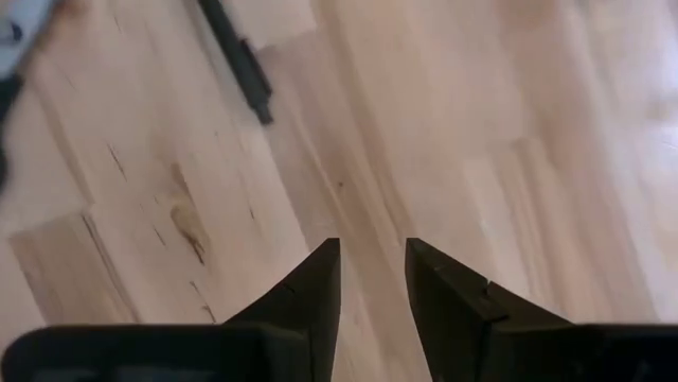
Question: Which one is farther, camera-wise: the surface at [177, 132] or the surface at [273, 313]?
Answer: The surface at [177, 132].

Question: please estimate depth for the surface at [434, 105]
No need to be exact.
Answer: About 18 centimeters.

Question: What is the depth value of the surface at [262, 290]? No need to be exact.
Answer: 18 centimeters or so.

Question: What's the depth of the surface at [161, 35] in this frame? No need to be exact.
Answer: 17 centimeters or so.

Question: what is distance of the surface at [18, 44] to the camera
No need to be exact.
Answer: Depth: 16 centimeters.

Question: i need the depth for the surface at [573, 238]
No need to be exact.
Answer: Around 19 centimeters.

